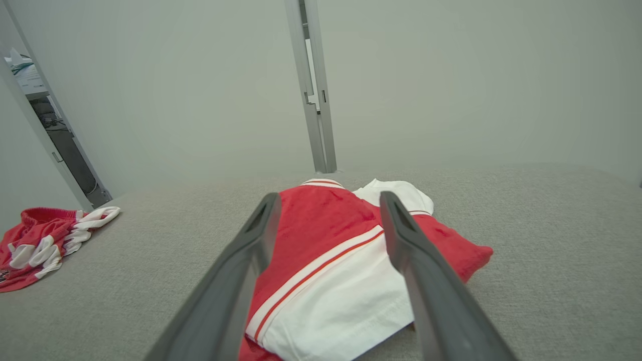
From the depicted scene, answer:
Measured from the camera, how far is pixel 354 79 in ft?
2.324

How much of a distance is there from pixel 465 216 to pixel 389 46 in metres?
0.524

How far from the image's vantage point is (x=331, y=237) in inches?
10.03

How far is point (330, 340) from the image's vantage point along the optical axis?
18.5cm

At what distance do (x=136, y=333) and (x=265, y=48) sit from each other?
714 millimetres

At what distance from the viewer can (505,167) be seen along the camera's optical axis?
436mm

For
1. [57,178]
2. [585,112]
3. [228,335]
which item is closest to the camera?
[228,335]

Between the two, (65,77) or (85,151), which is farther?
(85,151)

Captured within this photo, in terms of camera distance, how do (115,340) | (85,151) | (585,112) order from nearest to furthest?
(115,340)
(585,112)
(85,151)

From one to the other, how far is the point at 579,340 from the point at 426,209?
0.177 meters

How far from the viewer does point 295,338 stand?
0.187 metres

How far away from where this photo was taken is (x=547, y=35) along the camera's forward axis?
57.8cm

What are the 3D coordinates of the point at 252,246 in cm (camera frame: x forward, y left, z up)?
(8.1, 2.2, -2.2)

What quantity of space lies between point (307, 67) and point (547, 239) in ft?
2.182

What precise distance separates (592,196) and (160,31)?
3.548 ft

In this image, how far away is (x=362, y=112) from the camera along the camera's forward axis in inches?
29.35

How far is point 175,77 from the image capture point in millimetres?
799

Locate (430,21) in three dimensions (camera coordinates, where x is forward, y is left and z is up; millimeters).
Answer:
(613, -277, 401)

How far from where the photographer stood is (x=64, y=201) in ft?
2.613

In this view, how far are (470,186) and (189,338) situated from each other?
16.95 inches

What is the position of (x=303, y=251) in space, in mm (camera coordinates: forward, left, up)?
(238, 17, -69)

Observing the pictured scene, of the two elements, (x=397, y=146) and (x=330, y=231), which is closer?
(x=330, y=231)

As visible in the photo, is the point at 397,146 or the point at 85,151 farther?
the point at 85,151
